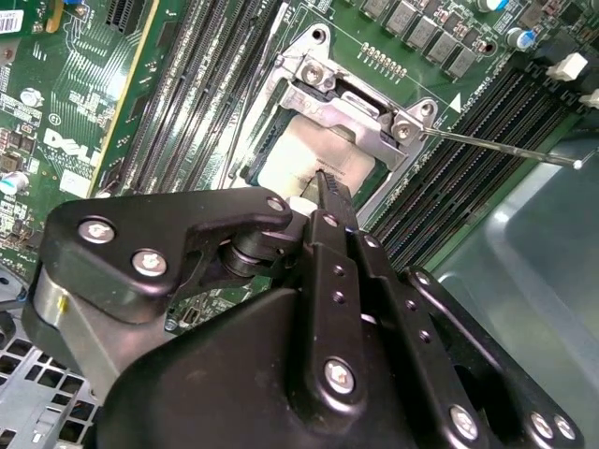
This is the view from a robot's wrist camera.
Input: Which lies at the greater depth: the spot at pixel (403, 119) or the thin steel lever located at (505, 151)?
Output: I think the spot at pixel (403, 119).
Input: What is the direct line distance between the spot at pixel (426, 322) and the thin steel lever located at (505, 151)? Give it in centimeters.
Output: roughly 6.4 centimeters
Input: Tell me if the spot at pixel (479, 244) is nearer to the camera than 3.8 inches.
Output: No.
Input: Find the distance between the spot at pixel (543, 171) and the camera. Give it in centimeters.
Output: That's 17.6 centimeters.
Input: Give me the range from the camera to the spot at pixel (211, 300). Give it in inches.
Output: It's roughly 8.7 inches from the lens.
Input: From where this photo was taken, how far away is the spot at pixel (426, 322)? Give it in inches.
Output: I'd say 3.7 inches.
